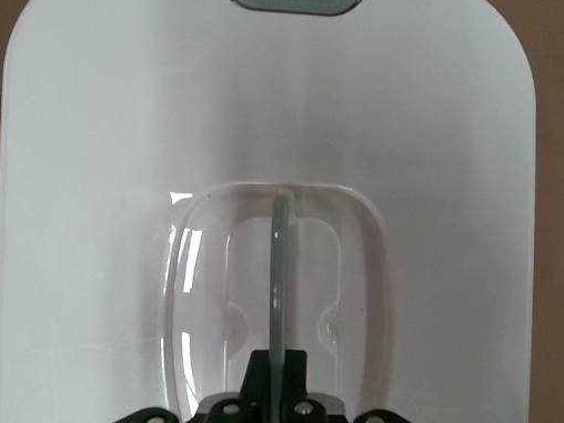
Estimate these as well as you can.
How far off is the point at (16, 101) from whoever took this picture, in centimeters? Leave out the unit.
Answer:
18
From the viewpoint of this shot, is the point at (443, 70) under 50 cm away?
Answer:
yep
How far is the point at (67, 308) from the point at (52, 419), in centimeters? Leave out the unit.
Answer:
5
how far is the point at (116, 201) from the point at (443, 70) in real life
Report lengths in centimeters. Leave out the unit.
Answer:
16
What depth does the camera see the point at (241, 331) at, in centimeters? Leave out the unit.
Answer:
20
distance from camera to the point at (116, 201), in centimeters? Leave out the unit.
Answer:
19
